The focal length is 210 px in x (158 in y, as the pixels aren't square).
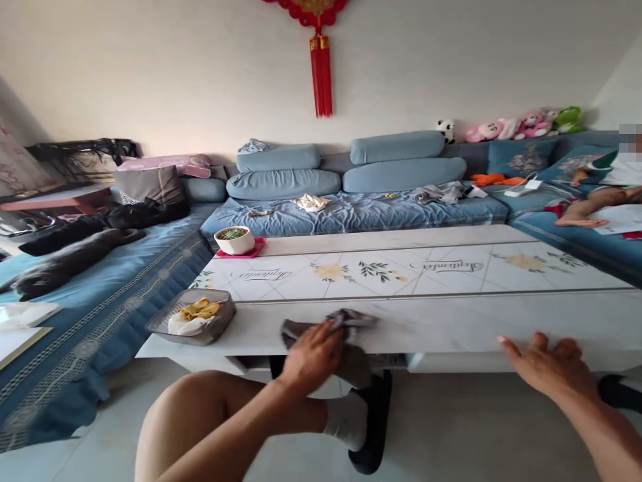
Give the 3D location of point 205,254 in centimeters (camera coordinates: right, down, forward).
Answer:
(-72.2, 11.1, 126.1)

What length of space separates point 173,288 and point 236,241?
0.553 m

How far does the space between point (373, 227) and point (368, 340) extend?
0.869 metres

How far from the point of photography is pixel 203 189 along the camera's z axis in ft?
5.081

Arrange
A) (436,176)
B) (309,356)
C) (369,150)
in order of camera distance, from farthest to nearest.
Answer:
(436,176) → (369,150) → (309,356)

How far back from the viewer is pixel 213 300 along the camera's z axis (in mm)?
565

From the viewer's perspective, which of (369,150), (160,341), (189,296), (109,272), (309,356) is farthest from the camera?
(369,150)

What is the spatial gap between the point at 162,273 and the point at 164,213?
696mm

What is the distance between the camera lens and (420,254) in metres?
0.768

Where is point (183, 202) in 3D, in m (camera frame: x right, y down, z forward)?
(-1.008, -0.370, 1.461)

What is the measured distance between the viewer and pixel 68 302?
2.252 ft

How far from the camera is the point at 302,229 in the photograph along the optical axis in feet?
4.033

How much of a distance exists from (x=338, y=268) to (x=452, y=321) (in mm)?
338

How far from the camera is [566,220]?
99.3 cm

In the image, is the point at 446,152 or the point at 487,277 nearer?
the point at 487,277

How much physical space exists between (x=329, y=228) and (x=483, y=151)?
1.432m

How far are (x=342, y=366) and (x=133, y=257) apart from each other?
1.098 meters

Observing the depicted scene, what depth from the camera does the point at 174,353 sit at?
0.492 metres

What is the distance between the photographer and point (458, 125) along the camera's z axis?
61.51 inches

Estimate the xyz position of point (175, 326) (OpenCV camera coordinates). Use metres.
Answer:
(-0.360, 0.279, 0.494)

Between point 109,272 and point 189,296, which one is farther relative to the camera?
point 109,272

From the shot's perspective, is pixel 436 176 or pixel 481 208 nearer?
pixel 481 208

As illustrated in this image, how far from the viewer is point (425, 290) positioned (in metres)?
0.599
